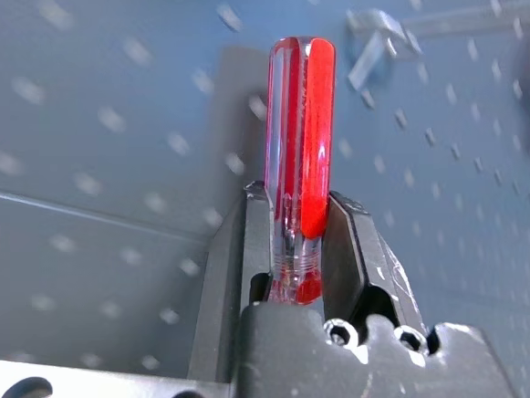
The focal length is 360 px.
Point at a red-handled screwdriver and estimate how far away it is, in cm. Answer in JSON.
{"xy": [295, 143], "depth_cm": 10.9}
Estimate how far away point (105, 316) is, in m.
0.14
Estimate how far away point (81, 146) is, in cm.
12.0
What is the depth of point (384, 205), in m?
0.18
